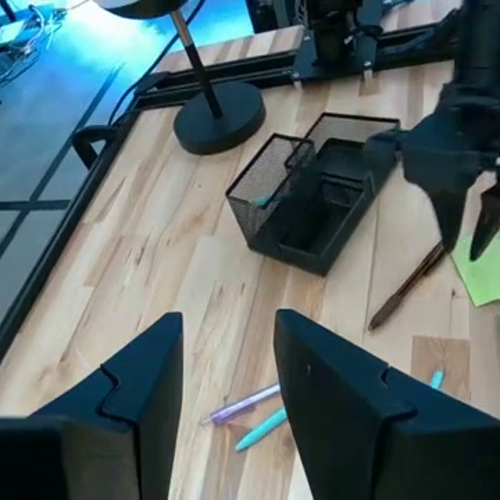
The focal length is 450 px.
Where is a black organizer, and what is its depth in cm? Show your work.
Pixel: (313, 195)
Edges: (263, 145), (366, 211)
Apparent size = √((366 − 263)² + (211 − 145)²) = 122 px
Real size ≈ 14.8 cm
Depth = focal length × real size ÷ apparent size = 450 × 14.8 ÷ 122 = 54.6 cm
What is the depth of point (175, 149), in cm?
75.5
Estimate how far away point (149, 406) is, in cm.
6.5
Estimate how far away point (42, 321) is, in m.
0.618
